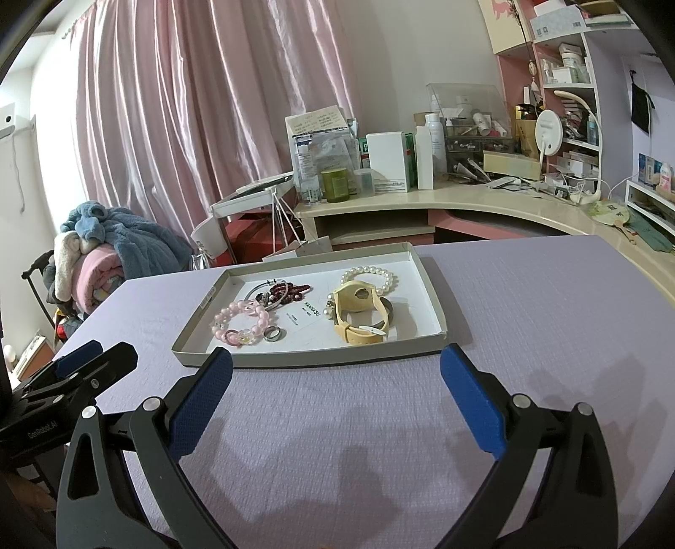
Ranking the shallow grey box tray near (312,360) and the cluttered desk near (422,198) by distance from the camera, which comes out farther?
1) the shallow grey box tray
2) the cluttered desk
2)

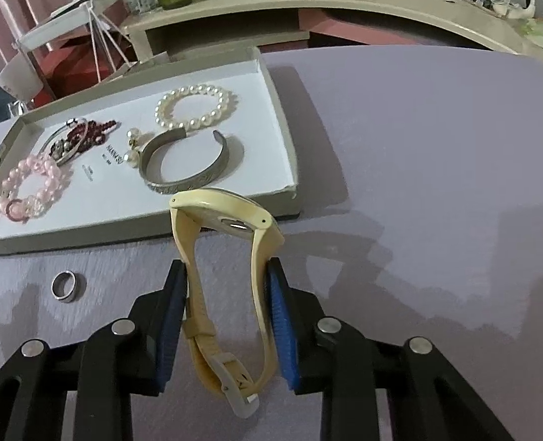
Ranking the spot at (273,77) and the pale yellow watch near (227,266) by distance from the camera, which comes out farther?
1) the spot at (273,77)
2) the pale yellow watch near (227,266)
1)

